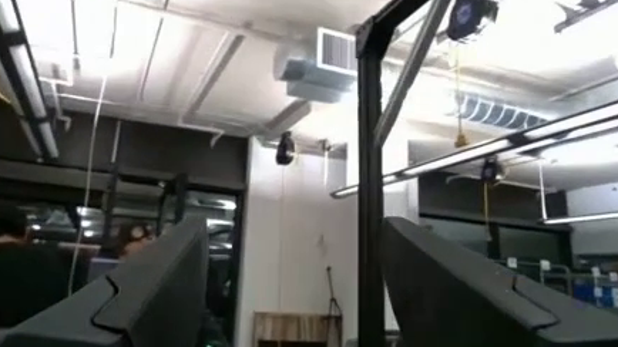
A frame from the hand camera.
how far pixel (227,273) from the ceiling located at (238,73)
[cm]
228 cm.

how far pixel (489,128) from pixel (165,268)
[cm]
410 cm.

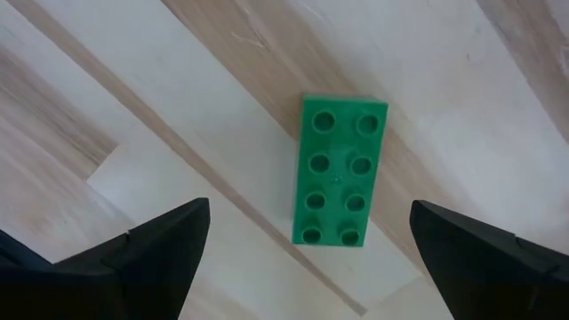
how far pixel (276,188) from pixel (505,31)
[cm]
11 cm.

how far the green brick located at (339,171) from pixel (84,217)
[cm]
13 cm.

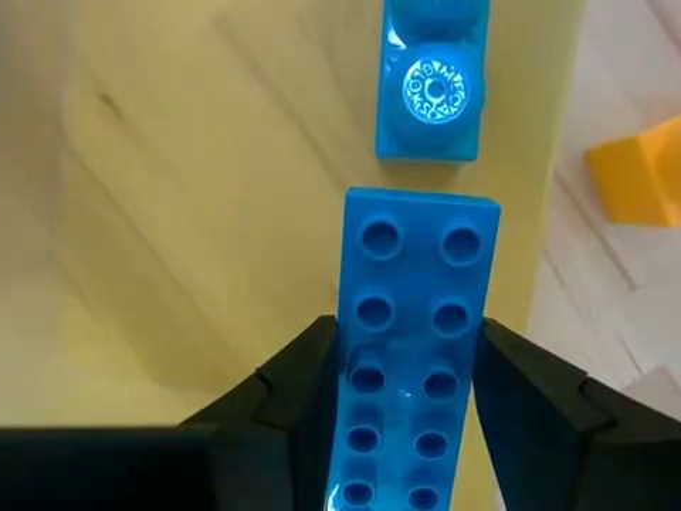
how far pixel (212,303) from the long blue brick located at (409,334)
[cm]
12 cm.

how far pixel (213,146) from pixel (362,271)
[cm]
12 cm.

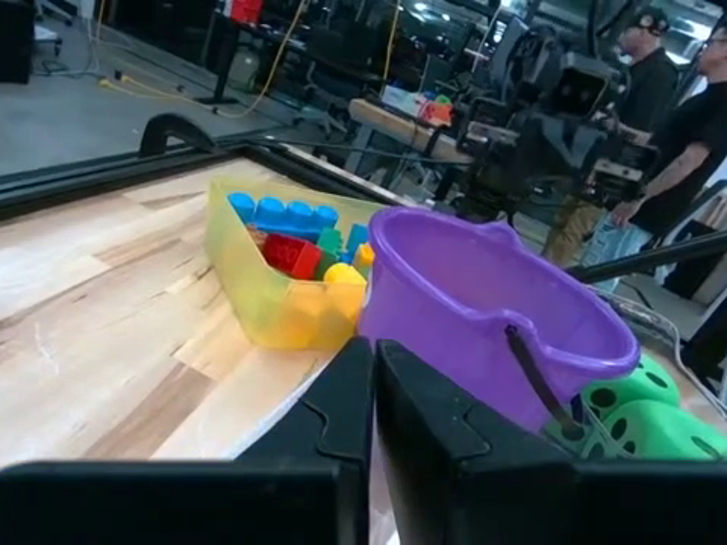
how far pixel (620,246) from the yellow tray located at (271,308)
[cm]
256 cm.

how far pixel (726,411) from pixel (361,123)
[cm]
171 cm.

